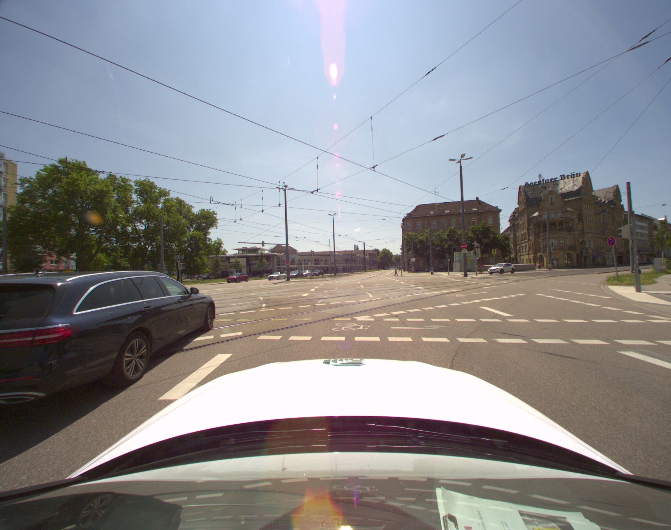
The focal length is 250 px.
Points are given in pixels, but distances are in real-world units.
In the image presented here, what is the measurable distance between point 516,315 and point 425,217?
2667 inches

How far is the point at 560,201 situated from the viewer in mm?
66158

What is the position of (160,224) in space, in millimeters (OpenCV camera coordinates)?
(-32574, -6958, 45545)

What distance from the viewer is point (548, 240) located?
2492 inches

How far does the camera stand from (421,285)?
62.5 ft

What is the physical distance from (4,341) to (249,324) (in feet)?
15.8

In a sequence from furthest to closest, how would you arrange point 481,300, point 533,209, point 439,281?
point 533,209 → point 439,281 → point 481,300

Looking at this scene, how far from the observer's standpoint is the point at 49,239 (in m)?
37.7

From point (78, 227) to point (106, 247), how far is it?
9272 mm

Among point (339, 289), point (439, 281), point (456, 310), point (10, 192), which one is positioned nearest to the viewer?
point (456, 310)

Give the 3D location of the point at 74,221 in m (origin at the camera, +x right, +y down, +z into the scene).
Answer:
(-41.89, -6.50, 39.65)

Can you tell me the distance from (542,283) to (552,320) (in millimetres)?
14066

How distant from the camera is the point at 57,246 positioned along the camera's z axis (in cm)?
4014

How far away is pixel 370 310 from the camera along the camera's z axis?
27.4 feet

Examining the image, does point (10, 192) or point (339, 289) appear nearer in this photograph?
point (339, 289)

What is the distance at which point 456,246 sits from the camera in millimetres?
69267

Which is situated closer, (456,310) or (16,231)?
(456,310)

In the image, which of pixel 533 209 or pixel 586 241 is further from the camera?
pixel 533 209

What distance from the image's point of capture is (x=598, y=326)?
5.86 metres

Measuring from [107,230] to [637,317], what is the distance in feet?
187

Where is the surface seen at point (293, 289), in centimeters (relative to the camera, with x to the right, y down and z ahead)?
(-363, 199, 1959)

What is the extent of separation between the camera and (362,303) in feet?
32.6

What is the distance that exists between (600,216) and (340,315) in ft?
349
